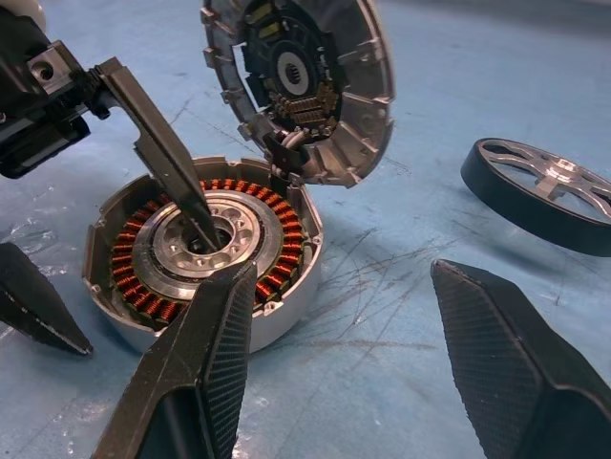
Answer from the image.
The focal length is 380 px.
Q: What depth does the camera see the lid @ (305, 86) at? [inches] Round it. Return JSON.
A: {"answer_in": 6}
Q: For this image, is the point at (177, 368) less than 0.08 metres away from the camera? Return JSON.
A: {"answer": true}
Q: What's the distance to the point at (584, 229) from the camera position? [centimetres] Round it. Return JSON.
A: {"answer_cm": 16}
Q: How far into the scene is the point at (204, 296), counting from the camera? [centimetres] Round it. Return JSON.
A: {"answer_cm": 8}
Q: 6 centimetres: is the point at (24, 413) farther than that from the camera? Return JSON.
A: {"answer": true}
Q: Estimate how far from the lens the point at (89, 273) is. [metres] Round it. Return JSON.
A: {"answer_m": 0.14}
